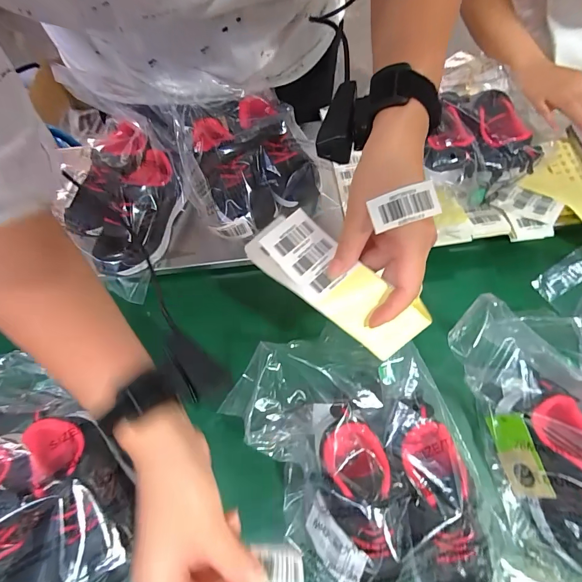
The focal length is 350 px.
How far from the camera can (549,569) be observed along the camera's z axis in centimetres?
33.6

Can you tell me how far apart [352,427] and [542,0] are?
0.684m

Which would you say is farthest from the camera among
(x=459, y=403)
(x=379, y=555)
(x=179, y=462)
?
(x=459, y=403)

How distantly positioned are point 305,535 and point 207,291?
30.6 cm

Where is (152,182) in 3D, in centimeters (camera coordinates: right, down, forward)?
(-17.5, -13.8, 44.6)

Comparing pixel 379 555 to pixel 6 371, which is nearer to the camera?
pixel 379 555

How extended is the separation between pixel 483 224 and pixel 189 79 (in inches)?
16.94

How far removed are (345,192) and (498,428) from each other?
34.8 centimetres

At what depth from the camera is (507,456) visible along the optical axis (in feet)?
1.225

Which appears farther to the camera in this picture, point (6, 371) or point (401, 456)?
point (6, 371)

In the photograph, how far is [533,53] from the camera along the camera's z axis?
50.7 centimetres

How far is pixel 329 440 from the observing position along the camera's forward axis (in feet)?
1.127

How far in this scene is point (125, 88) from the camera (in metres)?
0.468

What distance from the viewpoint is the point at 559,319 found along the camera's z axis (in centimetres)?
40.5

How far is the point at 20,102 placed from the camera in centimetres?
25.5

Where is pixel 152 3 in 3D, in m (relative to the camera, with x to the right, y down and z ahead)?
(-0.099, -0.206, 0.252)

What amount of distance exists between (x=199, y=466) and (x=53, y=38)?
54.4cm

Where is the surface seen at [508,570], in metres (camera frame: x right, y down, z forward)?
(0.213, 0.274, 0.345)

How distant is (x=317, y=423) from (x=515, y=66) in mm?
574

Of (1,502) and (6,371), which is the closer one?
(1,502)

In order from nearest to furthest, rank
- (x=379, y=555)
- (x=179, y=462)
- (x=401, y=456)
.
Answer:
1. (x=179, y=462)
2. (x=379, y=555)
3. (x=401, y=456)

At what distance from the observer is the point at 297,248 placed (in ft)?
1.045

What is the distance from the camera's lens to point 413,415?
339 millimetres
